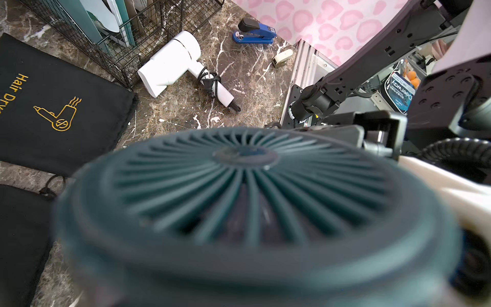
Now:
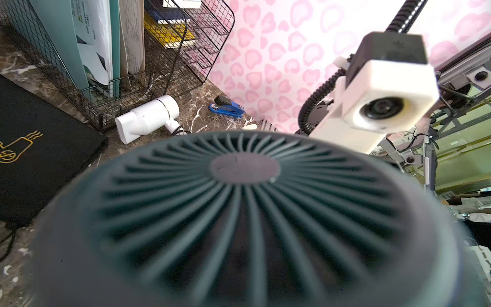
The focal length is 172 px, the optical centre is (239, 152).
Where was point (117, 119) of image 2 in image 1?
[140, 72]
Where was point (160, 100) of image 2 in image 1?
[178, 39]
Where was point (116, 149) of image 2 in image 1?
[148, 104]
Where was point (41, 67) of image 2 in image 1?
[55, 26]
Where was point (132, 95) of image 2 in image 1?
[148, 40]
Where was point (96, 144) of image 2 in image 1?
[128, 102]
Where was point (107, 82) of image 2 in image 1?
[117, 28]
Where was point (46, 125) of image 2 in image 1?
[81, 90]
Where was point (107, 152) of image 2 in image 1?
[140, 109]
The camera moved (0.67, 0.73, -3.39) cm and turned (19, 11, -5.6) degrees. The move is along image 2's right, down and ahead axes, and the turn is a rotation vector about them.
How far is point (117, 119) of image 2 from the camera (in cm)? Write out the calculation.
In image 1: (140, 72)
Lens distortion: small
Corrected for the turn = (140, 72) rotated by (-19, -11, 5.6) degrees = (110, 118)
Disparity in x = 110 − 117 = -7 px, too small to triangulate
Depth by eye ≈ 38.1 cm
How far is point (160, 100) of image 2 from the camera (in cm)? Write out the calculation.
In image 1: (178, 39)
Lens distortion: small, but non-square pixels can throw off triangulation
Depth by eye ≈ 46.3 cm
